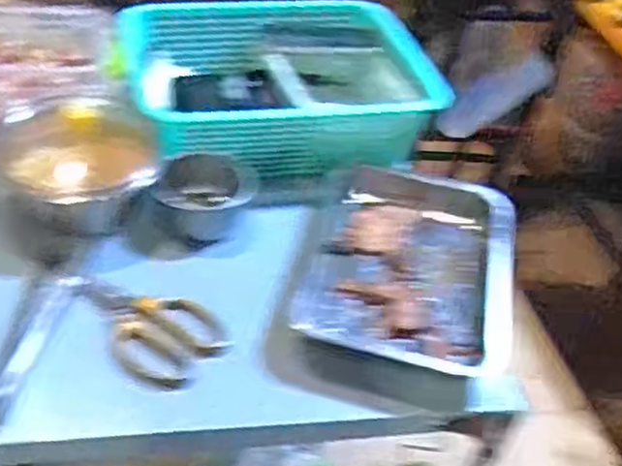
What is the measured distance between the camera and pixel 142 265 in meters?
0.827

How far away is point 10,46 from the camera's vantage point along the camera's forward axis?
3.252ft

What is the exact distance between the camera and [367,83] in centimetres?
114.3

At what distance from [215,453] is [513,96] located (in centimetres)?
120.1

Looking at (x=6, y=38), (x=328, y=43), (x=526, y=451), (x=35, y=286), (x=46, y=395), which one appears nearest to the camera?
(x=46, y=395)

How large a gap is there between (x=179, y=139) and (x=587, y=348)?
1.505m

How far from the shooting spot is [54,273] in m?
0.787

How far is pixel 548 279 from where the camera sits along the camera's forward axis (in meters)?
2.039

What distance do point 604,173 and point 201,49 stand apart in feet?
4.876

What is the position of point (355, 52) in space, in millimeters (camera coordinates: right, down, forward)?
(64, -266, 1134)

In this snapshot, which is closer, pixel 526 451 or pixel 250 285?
pixel 250 285

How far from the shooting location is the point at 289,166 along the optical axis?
0.925 meters

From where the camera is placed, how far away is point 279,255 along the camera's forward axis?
2.918ft

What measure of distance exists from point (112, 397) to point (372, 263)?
347 mm

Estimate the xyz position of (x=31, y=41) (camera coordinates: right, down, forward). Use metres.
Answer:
(-0.380, -0.262, 1.010)

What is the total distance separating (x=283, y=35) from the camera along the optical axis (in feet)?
3.624

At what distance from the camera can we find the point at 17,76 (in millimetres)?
960

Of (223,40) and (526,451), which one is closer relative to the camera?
(223,40)

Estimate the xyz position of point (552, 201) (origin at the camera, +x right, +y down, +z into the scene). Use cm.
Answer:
(71.1, -9.0, 230.7)

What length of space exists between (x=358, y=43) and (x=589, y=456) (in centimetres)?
107.9

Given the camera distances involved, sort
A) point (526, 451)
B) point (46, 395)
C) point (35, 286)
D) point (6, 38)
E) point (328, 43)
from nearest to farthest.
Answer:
point (46, 395), point (35, 286), point (6, 38), point (328, 43), point (526, 451)

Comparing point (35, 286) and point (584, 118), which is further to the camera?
point (584, 118)

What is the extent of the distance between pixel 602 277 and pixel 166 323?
1.497m
